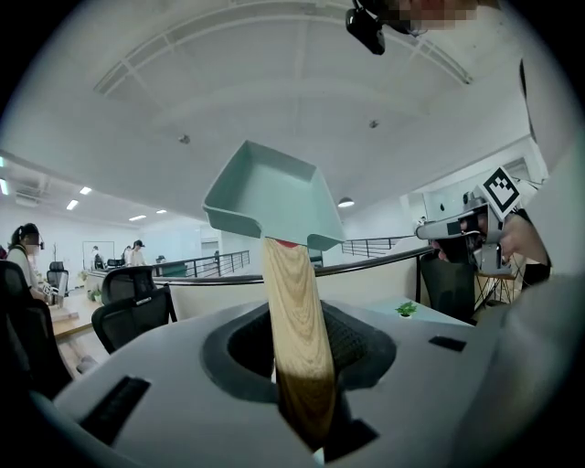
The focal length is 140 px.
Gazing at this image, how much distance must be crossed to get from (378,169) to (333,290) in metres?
4.79

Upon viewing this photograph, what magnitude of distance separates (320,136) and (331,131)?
28.7 centimetres

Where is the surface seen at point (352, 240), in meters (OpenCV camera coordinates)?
(3.024, 0.435, 6.972)

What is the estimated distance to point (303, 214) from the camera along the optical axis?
0.21 metres

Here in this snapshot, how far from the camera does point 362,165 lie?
4016 millimetres

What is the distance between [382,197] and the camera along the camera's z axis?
14.952 feet

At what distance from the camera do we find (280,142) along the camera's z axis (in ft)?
9.54

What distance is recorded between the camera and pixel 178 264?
2.59 m

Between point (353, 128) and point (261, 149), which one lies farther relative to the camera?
point (353, 128)

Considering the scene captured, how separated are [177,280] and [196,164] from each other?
3351 mm

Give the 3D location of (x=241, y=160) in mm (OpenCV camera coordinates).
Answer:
(-92, -125, 214)

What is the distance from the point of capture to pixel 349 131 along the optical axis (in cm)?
263.9

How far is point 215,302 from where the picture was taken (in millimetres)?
740

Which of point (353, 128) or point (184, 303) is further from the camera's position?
point (353, 128)

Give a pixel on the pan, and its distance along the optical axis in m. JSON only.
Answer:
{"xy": [270, 196], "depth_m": 0.211}

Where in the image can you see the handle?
[297,321]

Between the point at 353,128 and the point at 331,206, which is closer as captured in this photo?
the point at 331,206

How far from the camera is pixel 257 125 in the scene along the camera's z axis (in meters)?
2.34

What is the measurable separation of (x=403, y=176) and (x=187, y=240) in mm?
8023
